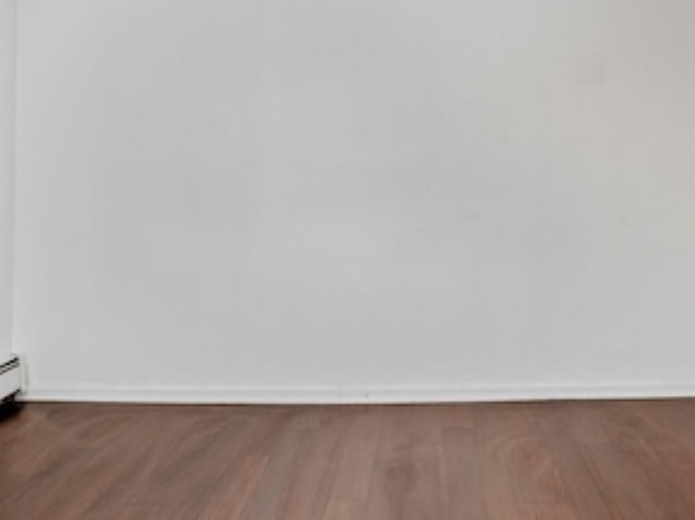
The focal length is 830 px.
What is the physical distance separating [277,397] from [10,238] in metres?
1.68

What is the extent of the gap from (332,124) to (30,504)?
2.42 meters

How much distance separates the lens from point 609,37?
4.43m

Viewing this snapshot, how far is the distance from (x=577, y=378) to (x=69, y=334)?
2.82m

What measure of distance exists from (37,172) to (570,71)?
296cm

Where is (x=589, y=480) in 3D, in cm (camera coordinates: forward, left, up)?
(328, -99, -90)

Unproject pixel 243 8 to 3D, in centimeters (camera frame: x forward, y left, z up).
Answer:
(459, 55, 137)

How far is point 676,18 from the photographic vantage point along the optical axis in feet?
14.4

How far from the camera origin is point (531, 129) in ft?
14.7

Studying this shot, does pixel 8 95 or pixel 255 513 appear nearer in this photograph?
pixel 255 513

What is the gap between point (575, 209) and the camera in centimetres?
448

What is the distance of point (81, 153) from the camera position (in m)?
4.66

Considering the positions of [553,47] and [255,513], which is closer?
[255,513]

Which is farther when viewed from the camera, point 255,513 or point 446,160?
point 446,160

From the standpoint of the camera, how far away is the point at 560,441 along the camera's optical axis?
380cm

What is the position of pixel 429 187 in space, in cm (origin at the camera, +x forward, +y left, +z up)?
(455, -46, 40)

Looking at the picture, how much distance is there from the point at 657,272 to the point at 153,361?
2.84m

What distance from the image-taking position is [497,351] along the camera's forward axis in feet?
14.9

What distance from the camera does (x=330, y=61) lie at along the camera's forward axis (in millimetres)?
4567

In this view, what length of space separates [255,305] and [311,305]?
0.31 meters

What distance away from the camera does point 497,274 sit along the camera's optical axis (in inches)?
179
